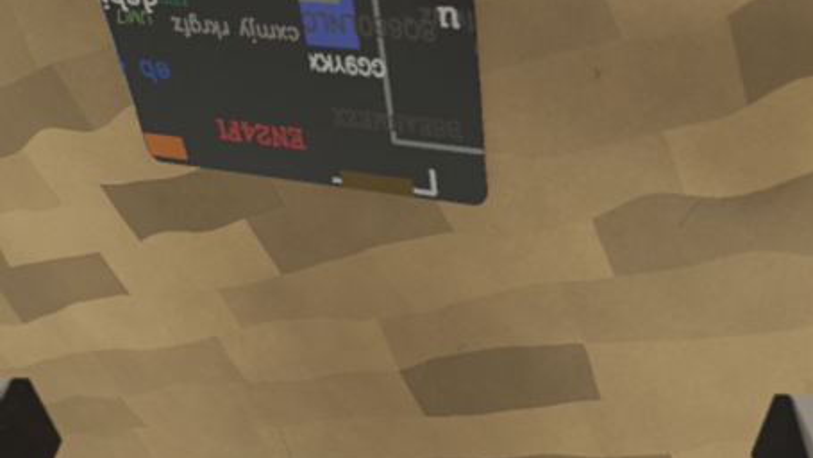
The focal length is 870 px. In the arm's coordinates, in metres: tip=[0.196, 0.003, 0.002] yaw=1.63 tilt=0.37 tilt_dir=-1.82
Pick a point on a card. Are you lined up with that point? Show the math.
Card: at (299, 50)
Going straight down, the gripper lands at: (552, 185)
Gap right in the image: about -0.054 m
Gap up in the image: about 0.019 m
Image right, in the arm's axes = (cos(yaw), sin(yaw)) = (cos(1.63), sin(1.63)) = (-0.059, 0.998)
Image up, in the arm's axes = (-sin(yaw), cos(yaw)) = (-0.998, -0.059)
Move = gap right * image right + gap up * image up = -0.054 * (-0.059, 0.998) + 0.019 * (-0.998, -0.059) = (-0.016, -0.055) m
Goal = tip + move = (0.196, 0.003) + (-0.016, -0.055) = (0.180, -0.052) m
Length of the move = sqrt((-0.016)^2 + (-0.055)^2) = 0.057 m
Lined up (within 0.02 m)? 0.057 >= 0.02, so no
